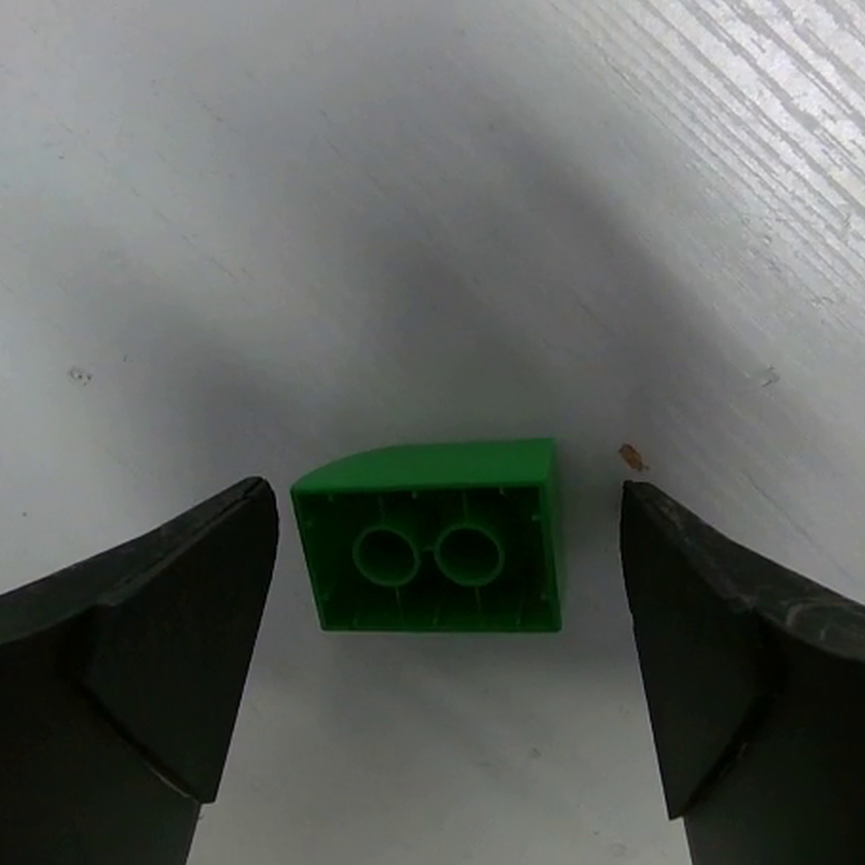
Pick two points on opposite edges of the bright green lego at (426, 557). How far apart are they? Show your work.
Actual size ≈ 3.5 cm
Edge pixels: (422, 446), (429, 631)
Apparent size = sqrt((429 - 422)^2 + (631 - 446)^2) = 185 px
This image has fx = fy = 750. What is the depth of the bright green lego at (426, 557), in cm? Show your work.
Depth = focal length * actual size / apparent size = 750 * 3.5 / 185 = 14.2 cm
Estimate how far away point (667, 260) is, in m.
0.133
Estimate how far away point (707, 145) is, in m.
0.126
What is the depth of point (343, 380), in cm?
15.3
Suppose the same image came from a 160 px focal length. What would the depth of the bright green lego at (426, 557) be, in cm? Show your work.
Depth = focal length * actual size / apparent size = 160 * 3.5 / 185 = 3.0 cm
